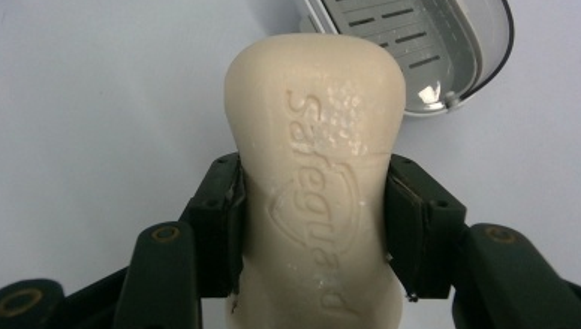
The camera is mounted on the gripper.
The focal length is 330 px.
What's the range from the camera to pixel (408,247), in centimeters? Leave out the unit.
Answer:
7.8
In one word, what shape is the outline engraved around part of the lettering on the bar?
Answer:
Shield
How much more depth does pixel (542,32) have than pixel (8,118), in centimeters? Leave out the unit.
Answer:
4.6
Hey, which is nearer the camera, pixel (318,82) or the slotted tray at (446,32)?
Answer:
pixel (318,82)
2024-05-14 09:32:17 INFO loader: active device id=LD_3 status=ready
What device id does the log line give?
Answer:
The log line gives the device id as LD_3.
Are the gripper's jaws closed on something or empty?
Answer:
Closed on something
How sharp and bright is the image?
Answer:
The image is a little soft and grainy, with fairly dim, even lighting.
